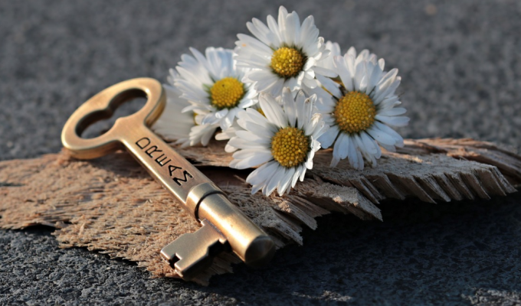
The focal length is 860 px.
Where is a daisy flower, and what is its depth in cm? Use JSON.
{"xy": [362, 109], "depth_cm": 18.1}
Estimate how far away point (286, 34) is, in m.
0.182
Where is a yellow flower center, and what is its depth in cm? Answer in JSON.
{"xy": [355, 112], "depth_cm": 18.0}
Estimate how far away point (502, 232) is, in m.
0.184
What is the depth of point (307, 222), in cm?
17.8
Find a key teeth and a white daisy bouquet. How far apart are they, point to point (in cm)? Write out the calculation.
Key teeth: pixel (194, 250), depth ~ 16.9 cm
White daisy bouquet: pixel (285, 102), depth ~ 17.8 cm
Difference across the image ~ 3.5 cm
Depth difference = 17.8 - 16.9 = 0.9 cm
Total distance = sqrt(difference across the image**2 + depth difference**2) = sqrt(3.5**2 + 0.9**2) = 3.6 cm
